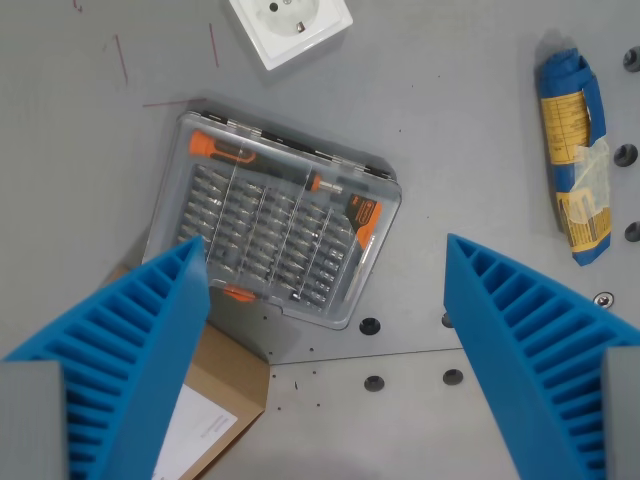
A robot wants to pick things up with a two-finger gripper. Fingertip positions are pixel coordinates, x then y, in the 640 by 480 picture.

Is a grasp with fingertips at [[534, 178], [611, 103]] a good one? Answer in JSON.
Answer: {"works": true}

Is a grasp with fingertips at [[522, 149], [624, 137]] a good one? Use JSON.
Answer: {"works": true}

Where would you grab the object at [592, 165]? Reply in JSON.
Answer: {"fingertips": [[533, 168], [616, 146]]}

